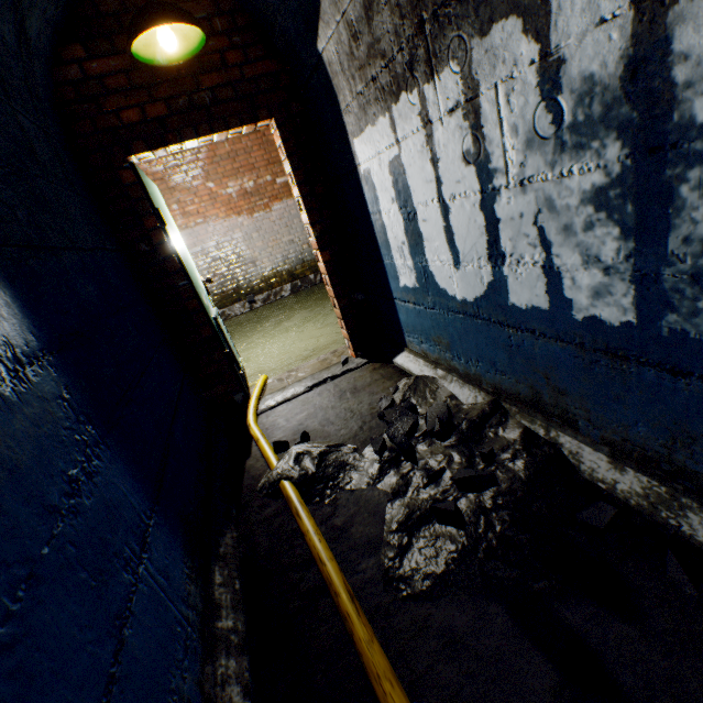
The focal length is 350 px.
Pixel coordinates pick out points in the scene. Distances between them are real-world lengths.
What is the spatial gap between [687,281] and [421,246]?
132cm

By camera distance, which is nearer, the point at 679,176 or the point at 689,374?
the point at 679,176

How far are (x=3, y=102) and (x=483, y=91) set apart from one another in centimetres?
209

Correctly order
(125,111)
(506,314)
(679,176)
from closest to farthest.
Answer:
(679,176) → (506,314) → (125,111)

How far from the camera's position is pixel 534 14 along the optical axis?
1.04m

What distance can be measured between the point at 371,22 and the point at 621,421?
2.10 metres

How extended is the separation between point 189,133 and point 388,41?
1596mm

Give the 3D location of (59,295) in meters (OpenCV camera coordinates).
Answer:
(-1.11, -0.21, 1.34)

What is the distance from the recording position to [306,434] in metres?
2.31

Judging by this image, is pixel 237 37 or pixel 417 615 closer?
pixel 417 615

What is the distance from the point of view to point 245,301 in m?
7.52

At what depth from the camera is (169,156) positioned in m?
6.30

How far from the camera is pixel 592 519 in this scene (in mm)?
1327

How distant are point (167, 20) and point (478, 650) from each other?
3189 mm

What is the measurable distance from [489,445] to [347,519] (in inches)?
32.4

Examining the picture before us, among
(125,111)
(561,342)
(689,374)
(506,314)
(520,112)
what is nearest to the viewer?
(689,374)

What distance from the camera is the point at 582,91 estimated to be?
1006 mm

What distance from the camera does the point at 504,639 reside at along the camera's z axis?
1130 mm

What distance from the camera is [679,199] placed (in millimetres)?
908

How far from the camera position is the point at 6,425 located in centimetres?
81

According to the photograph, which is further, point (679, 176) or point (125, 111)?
point (125, 111)

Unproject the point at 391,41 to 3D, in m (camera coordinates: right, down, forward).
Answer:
(0.18, -1.44, 1.63)

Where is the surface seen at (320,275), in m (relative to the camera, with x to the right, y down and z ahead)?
(-0.69, -1.72, 7.95)
